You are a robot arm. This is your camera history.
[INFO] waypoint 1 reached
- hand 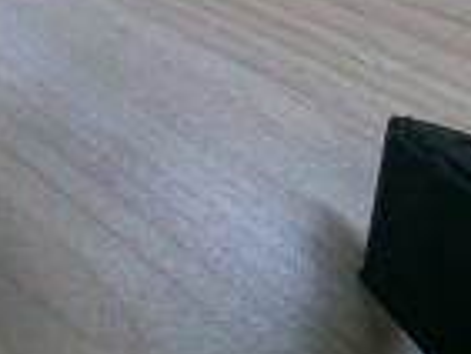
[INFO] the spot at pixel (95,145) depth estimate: 11.1 cm
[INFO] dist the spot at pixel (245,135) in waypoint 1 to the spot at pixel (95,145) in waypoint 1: 2.4 cm
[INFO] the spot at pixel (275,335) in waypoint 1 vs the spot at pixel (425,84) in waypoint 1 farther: the spot at pixel (425,84) in waypoint 1
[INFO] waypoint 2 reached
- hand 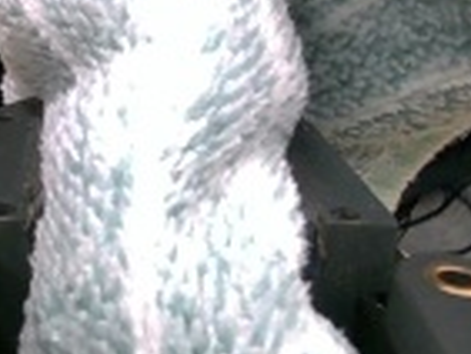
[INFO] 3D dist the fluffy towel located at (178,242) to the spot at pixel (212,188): 0.7 cm
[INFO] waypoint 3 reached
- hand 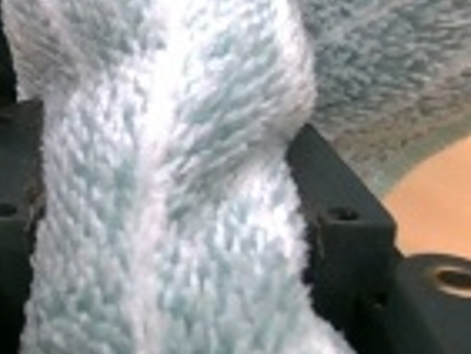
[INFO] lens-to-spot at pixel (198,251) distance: 7.1 cm
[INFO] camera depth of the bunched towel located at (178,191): 7.0 cm
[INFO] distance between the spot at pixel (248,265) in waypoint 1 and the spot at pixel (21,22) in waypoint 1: 5.5 cm
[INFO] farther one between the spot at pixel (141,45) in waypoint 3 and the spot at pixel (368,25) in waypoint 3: the spot at pixel (368,25) in waypoint 3
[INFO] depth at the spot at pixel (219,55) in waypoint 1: 12.3 cm
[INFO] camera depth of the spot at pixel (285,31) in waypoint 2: 7.9 cm
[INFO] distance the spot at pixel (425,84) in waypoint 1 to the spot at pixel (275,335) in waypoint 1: 5.1 cm
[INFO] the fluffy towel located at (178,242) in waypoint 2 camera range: 7.0 cm
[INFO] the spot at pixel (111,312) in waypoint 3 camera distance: 6.8 cm
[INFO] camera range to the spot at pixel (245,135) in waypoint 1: 11.7 cm
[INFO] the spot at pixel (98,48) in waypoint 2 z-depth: 7.4 cm
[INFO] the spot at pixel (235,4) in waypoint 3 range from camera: 7.4 cm
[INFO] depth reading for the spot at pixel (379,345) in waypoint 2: 8.0 cm
